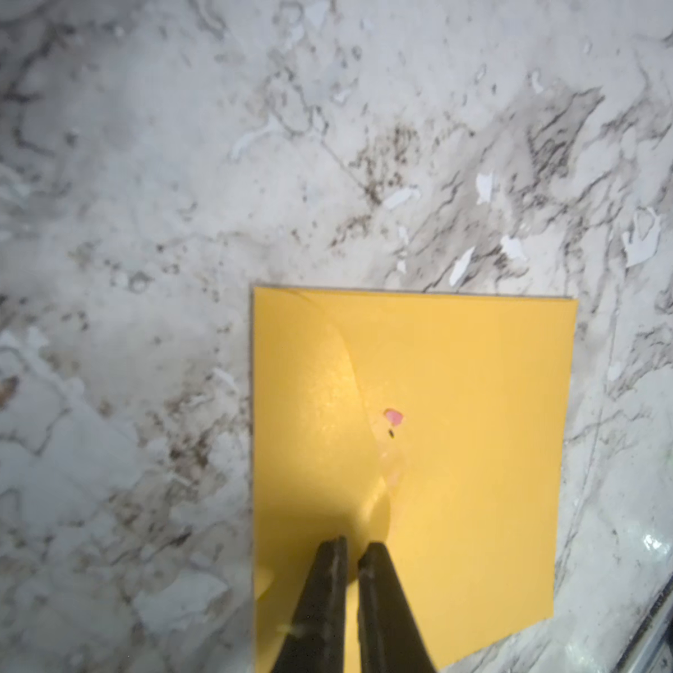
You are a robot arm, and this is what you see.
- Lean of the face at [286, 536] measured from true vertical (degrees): 82
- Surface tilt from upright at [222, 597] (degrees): 90
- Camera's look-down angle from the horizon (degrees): 64
